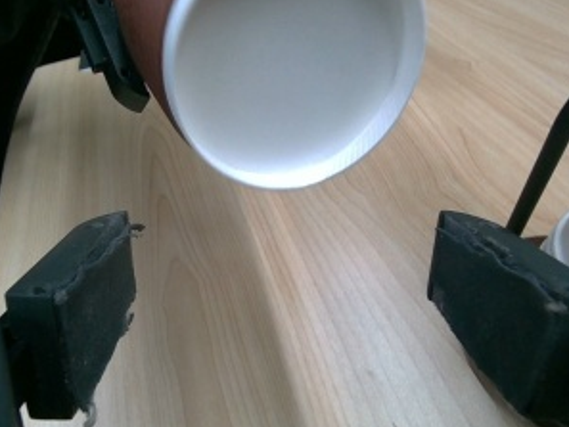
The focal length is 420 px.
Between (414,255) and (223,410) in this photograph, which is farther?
(414,255)

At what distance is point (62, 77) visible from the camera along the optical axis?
0.42m

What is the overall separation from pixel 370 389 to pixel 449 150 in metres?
0.18

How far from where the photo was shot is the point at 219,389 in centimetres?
20.1

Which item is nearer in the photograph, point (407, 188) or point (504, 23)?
point (407, 188)

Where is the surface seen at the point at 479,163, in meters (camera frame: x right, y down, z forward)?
(0.132, -0.034, 0.296)

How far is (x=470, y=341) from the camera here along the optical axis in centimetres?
8.8

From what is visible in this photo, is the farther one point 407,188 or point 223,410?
point 407,188

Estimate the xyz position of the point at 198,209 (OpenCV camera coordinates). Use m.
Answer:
(-0.060, -0.003, 0.282)

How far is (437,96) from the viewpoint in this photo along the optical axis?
0.35 m

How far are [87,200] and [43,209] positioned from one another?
3.4 centimetres

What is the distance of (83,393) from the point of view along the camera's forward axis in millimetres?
69

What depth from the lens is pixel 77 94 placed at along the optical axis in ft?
1.29

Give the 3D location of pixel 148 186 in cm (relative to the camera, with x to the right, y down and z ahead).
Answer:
(-10.1, -2.0, 29.9)

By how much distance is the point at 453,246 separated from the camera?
92 millimetres

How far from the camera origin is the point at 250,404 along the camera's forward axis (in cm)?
19.6

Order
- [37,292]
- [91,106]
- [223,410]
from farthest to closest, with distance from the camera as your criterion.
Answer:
1. [91,106]
2. [223,410]
3. [37,292]

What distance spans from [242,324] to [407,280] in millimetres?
94

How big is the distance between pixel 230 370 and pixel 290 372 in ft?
0.10

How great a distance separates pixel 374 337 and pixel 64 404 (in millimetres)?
174

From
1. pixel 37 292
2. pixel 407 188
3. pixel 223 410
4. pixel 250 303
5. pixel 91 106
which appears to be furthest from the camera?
pixel 91 106

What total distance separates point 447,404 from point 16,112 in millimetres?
404

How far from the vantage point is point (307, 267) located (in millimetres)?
246
